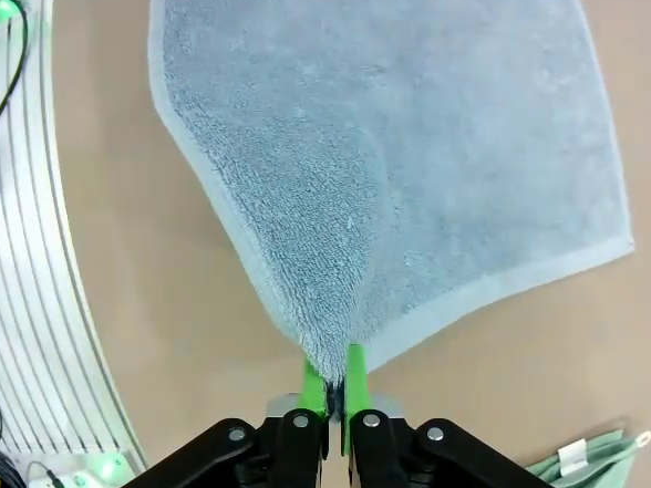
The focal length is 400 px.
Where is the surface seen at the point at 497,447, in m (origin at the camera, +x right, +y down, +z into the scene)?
(0.146, 0.172, 0.288)

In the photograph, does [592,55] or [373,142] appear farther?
[592,55]

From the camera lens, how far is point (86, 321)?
0.407 m

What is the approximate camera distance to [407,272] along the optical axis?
25.6cm

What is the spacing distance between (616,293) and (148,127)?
0.387m

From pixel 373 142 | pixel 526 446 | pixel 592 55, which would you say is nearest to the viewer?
pixel 373 142

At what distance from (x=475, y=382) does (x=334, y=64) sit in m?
0.245

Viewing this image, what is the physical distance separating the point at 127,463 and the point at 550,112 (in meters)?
0.592

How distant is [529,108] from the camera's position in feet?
0.835

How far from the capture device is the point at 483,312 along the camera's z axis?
272 mm

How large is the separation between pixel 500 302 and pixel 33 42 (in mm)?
588

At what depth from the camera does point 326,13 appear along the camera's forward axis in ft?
0.732

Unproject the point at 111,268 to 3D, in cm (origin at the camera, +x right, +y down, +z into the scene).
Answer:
(-15.4, 1.6, 26.0)

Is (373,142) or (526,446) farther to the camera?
(526,446)

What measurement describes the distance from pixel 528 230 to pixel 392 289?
113mm

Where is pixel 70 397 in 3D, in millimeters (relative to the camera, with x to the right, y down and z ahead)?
(-332, 195, 418)

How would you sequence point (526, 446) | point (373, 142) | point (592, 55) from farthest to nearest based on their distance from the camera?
point (526, 446), point (592, 55), point (373, 142)

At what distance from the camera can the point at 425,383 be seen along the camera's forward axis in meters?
0.277

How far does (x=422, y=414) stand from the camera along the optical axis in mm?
281

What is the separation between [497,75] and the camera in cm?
25.0

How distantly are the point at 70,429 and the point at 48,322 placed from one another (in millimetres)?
155

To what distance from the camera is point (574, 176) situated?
26.1 centimetres
